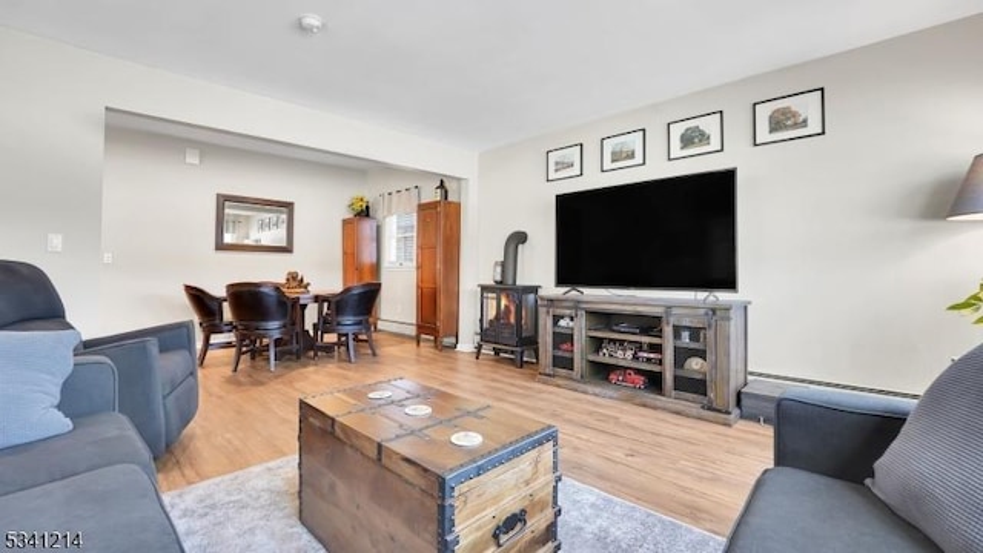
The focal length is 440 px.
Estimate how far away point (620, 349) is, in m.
3.596
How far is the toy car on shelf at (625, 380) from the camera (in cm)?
348.4
